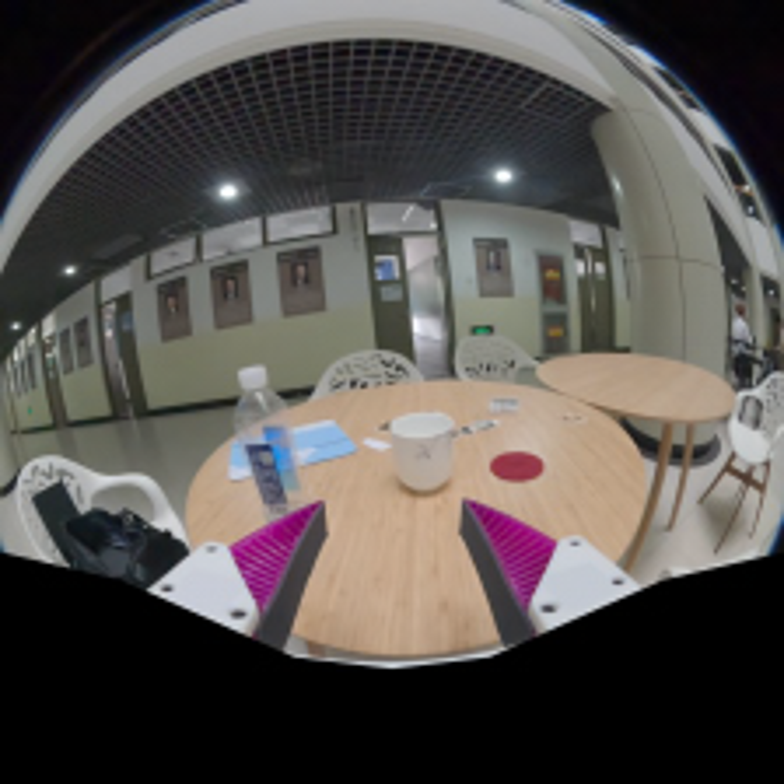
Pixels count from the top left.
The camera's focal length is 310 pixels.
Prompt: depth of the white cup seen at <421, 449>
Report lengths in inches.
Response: 15.2 inches

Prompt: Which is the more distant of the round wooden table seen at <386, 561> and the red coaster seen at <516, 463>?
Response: The red coaster

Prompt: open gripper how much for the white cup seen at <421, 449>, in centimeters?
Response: 7.4 centimeters

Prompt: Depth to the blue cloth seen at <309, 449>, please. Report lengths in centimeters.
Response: 59.3 centimeters

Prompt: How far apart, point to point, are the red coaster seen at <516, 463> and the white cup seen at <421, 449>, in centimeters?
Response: 18.5 centimeters

